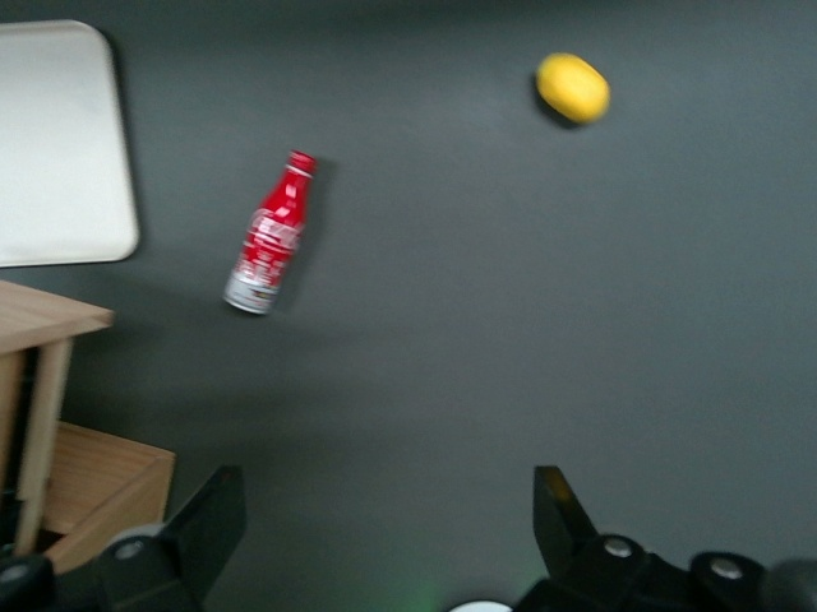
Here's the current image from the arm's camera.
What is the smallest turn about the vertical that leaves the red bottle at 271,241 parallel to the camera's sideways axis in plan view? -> about 66°
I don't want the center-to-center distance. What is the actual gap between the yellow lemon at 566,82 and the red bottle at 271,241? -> about 253 mm
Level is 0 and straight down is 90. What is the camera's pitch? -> about 80°
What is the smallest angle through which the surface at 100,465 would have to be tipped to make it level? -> about 88°
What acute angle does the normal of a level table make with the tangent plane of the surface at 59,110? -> about 89°
